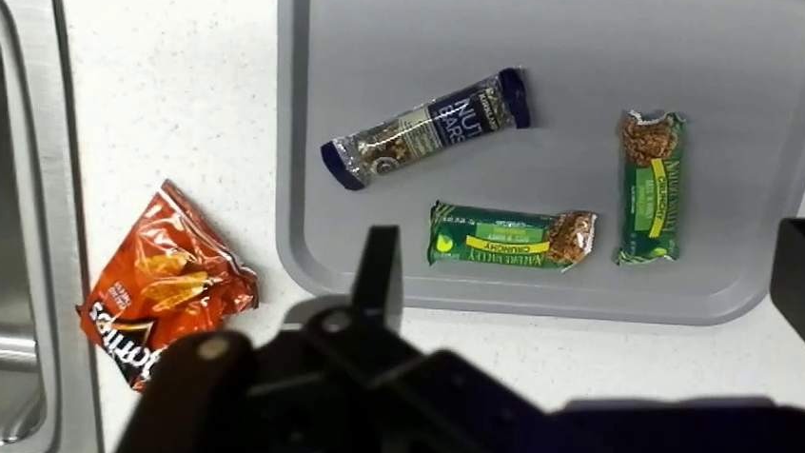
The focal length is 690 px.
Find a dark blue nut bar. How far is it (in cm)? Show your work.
Pixel: (432, 127)
Edges: (328, 168), (526, 94)
Span in pixels = √((526 - 328)² + (168 - 94)²) = 211 px
Actual span ≈ 16.2 cm
Depth = focal length · actual span / span in pixels = 690 · 16.2 / 211 = 53.0 cm
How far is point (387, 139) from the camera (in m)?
0.520
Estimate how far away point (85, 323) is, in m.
0.554
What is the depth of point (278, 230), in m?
0.549
